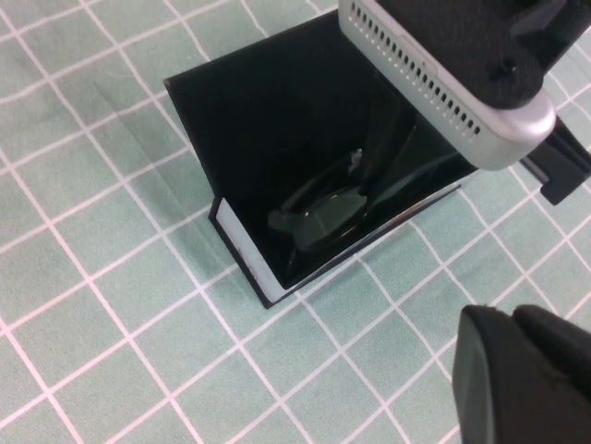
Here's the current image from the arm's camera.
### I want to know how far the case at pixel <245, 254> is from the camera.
32.2 cm.

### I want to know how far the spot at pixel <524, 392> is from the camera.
7.6 cm.

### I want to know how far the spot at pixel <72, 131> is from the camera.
34.3 cm.

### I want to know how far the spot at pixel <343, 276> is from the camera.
34.9 cm.

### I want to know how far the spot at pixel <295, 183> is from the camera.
32.6 cm.

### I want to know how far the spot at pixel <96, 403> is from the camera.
28.5 cm.

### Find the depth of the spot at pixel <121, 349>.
29.8 cm.

